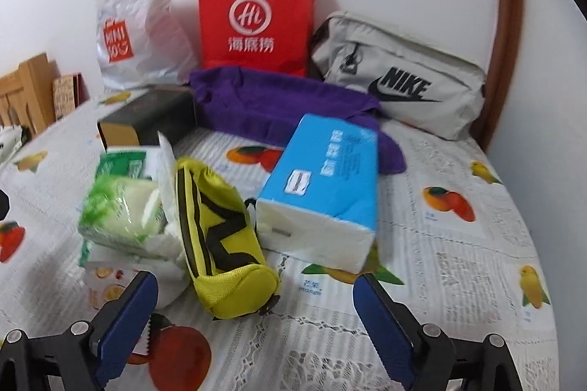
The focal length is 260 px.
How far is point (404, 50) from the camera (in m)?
0.360
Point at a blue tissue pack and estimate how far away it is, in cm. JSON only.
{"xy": [317, 202], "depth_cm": 17.7}
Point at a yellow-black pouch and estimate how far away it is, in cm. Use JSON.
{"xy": [234, 282], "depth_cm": 13.3}
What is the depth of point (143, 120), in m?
0.267
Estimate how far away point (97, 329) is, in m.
0.063
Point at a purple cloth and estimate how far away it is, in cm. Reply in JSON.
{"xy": [256, 105], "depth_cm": 42.6}
